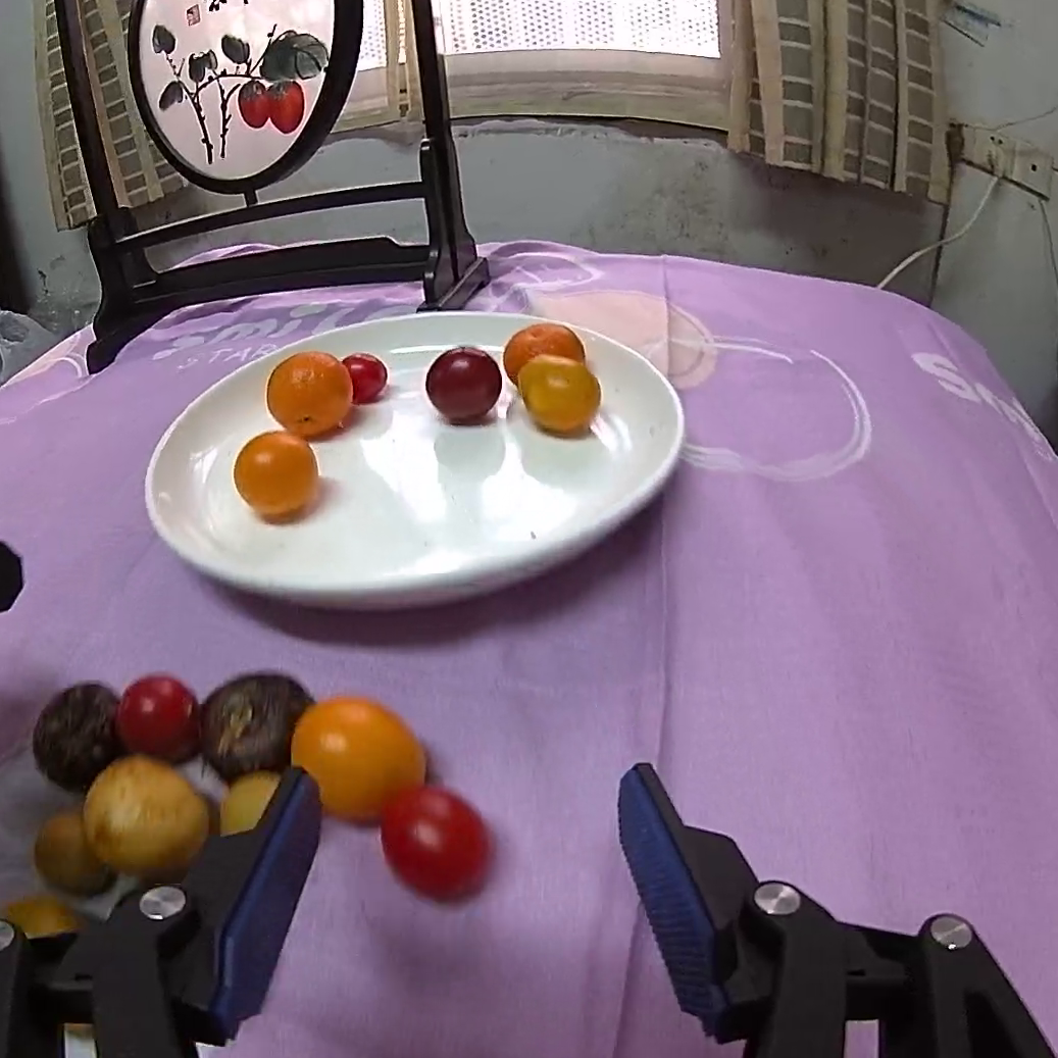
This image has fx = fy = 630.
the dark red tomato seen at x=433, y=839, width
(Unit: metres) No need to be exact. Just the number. 0.03
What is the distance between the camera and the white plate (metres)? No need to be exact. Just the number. 0.27
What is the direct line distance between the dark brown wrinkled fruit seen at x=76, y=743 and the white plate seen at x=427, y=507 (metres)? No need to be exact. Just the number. 0.17
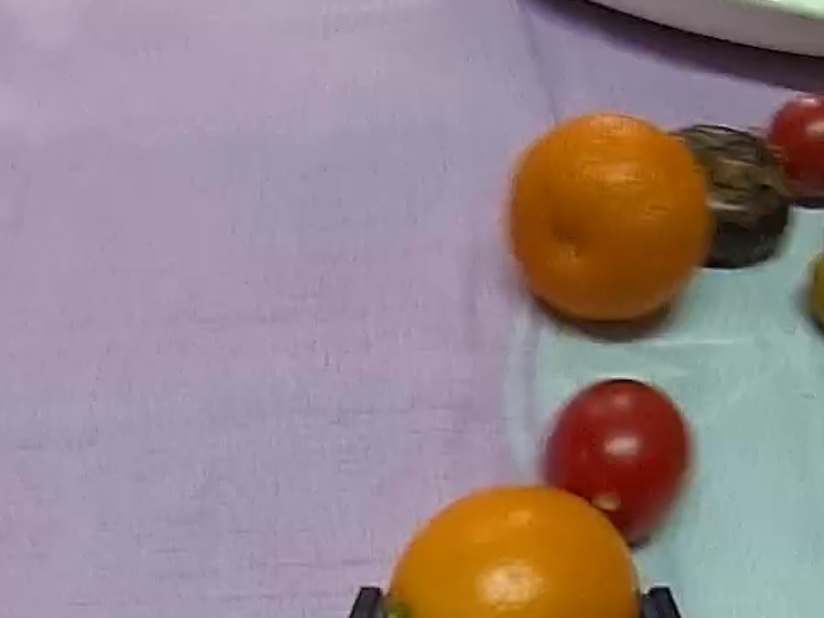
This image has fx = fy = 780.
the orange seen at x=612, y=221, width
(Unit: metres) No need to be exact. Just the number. 0.04
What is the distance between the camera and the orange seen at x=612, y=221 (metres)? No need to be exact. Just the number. 0.15
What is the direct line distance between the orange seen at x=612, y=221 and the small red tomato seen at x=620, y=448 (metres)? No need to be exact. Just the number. 0.05
